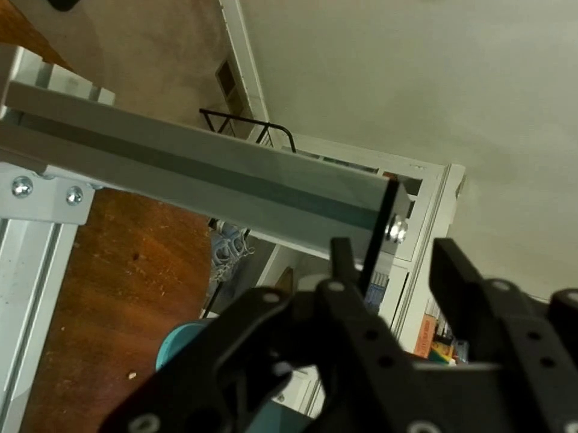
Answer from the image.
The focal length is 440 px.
(1) quick check: the spot at pixel [289, 265] or the spot at pixel [367, 46] closer to cam?
Solution: the spot at pixel [367, 46]
(2) What distance is the spot at pixel [341, 25] from the camera at? Give it in meters. Roughly is fine.
Solution: 1.7 metres
(3) Using depth, how far is the spot at pixel [341, 25] from the spot at pixel [480, 138]? Give it in meters. Roughly is fine.
Solution: 0.7 metres
(4) Could you estimate how far the spot at pixel [480, 138] is from the camera? Give it in meters. Roughly is fine.
Solution: 1.8 metres
